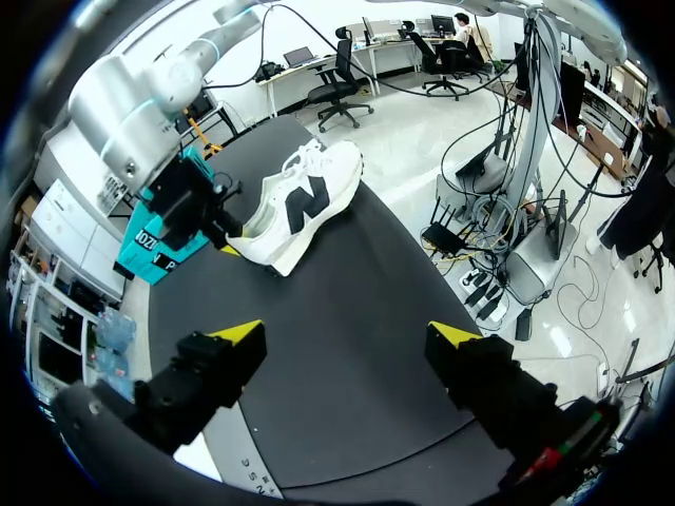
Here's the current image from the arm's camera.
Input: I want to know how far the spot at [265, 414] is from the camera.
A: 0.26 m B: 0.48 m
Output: A
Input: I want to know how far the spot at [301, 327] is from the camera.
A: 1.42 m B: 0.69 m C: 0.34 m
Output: C
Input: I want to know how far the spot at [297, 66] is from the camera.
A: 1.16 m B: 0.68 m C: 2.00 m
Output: C
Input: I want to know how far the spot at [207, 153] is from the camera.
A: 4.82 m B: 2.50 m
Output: B
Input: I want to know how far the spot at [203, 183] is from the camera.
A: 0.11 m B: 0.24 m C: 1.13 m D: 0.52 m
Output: B
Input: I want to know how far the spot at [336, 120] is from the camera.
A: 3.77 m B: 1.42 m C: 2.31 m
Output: C
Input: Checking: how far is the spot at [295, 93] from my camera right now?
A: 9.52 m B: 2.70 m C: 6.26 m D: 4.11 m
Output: B
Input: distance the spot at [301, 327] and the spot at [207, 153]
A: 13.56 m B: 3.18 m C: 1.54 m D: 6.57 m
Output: B
